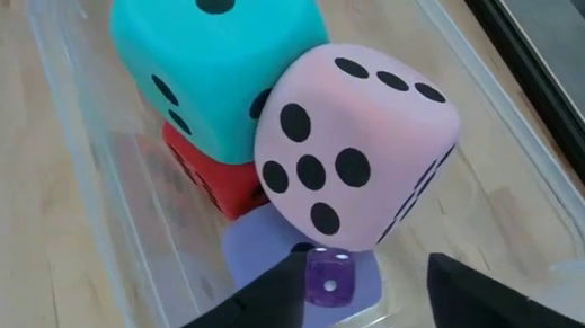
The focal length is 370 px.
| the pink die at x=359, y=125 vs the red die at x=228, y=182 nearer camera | The pink die |
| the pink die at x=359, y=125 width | 7.9 cm |
